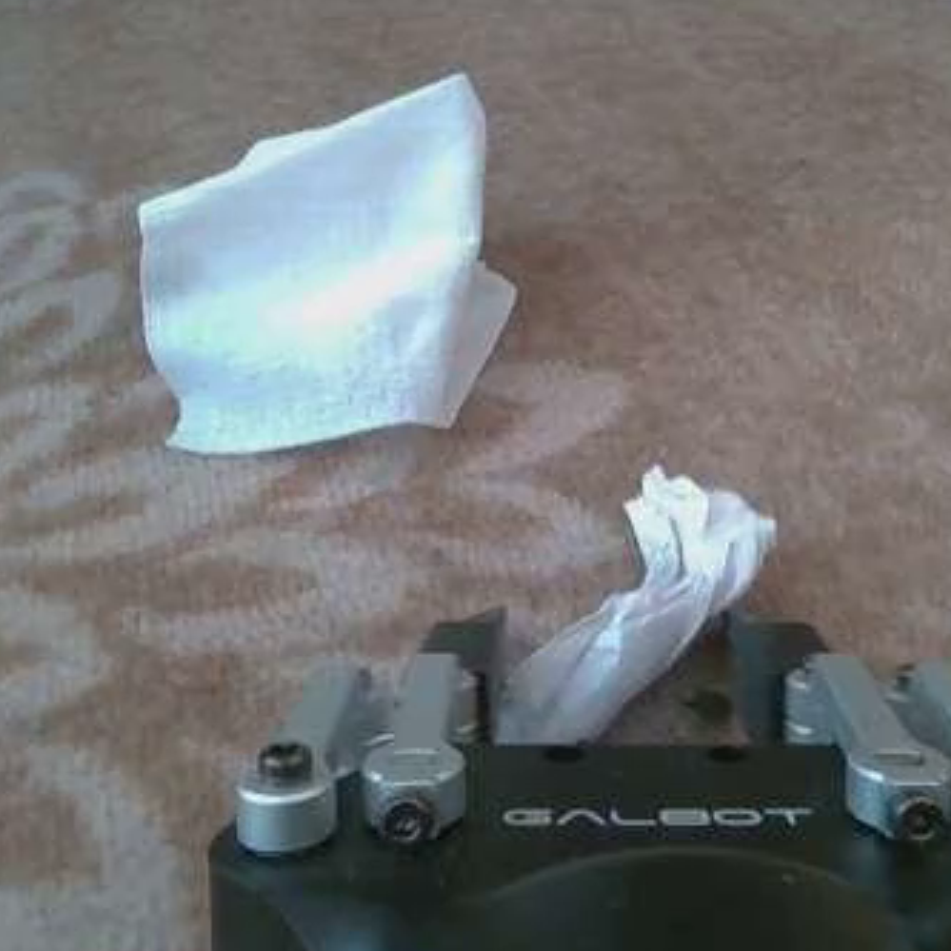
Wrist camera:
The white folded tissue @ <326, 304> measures 8.8 centimetres across.
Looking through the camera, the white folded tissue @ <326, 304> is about 28.5 centimetres away.
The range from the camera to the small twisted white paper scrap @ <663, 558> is 22.6 centimetres.
